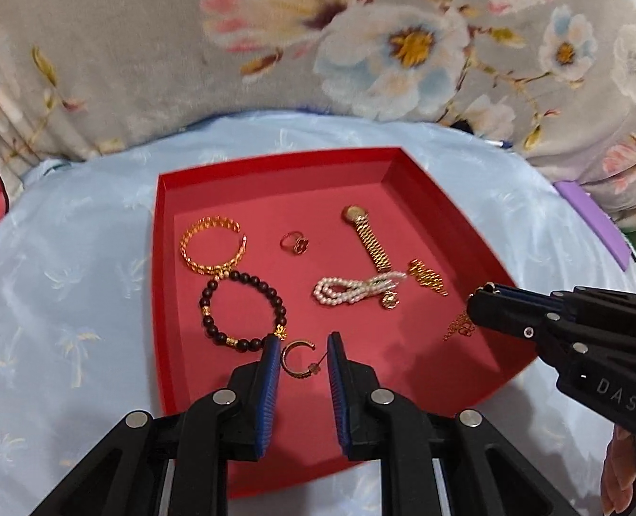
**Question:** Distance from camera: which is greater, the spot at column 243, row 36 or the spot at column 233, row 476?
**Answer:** the spot at column 243, row 36

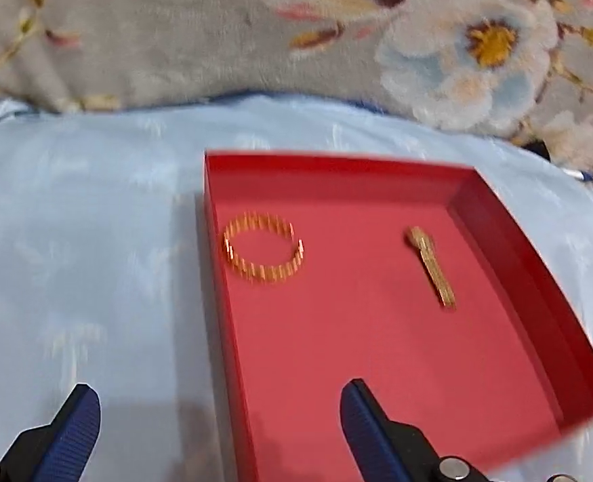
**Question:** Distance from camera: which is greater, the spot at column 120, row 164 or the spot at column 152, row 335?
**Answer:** the spot at column 120, row 164

